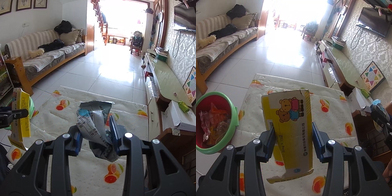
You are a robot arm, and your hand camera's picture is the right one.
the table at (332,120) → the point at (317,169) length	0.220 m.
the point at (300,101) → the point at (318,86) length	0.441 m.
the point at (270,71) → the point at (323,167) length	1.202 m.
